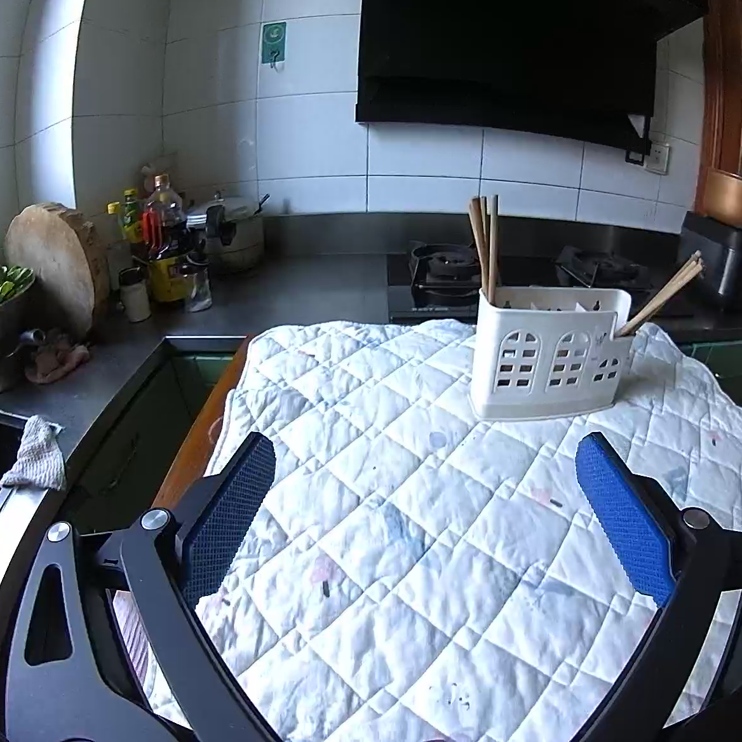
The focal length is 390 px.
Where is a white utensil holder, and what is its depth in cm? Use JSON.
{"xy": [549, 356], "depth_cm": 41.0}
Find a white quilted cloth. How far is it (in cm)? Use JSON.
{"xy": [425, 577], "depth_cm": 26.3}
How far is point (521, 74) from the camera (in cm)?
87.2
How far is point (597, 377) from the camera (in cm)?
43.9
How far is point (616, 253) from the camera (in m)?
1.191
